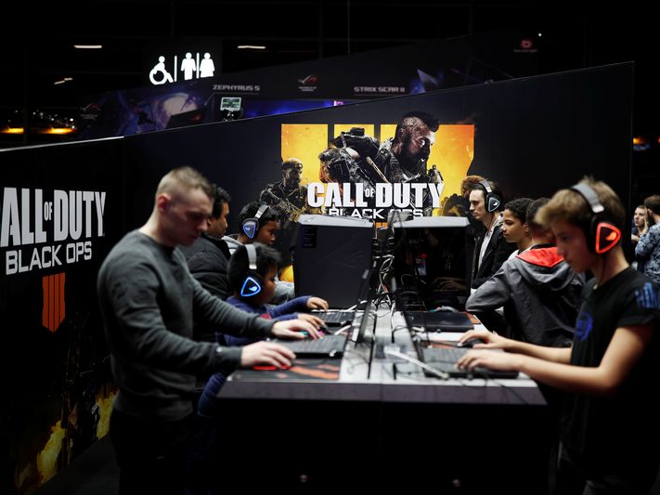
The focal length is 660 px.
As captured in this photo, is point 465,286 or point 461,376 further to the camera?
point 465,286

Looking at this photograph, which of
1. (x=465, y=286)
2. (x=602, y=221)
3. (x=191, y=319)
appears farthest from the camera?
(x=465, y=286)

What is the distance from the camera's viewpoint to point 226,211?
12.1 feet

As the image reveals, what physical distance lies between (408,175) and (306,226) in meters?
2.79

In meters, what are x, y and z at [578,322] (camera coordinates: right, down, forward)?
(0.75, 0.23, 1.98)

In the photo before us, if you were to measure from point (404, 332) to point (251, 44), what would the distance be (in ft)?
25.1

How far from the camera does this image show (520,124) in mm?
5494

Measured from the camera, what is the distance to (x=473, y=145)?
561 centimetres

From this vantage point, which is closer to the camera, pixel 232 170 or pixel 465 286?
pixel 465 286

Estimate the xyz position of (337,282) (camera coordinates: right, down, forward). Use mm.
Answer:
(36, 169, 3142)

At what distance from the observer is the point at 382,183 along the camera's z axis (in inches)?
226

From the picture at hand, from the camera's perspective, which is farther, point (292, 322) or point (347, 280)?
point (347, 280)

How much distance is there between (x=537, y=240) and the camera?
3305 mm

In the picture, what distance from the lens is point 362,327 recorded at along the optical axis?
2.39m

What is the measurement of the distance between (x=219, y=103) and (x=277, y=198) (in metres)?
2.78

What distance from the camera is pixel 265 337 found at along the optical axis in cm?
244

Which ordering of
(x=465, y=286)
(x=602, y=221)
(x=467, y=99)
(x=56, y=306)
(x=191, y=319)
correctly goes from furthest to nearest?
(x=467, y=99) → (x=56, y=306) → (x=465, y=286) → (x=191, y=319) → (x=602, y=221)

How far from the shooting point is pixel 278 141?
576 centimetres

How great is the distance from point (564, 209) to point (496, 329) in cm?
234

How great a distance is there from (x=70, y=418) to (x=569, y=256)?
3.23 metres

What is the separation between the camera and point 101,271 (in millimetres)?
1936

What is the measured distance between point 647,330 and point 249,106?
6.94m

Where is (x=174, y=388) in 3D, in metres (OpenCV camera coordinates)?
(-0.48, 0.44, 2.04)
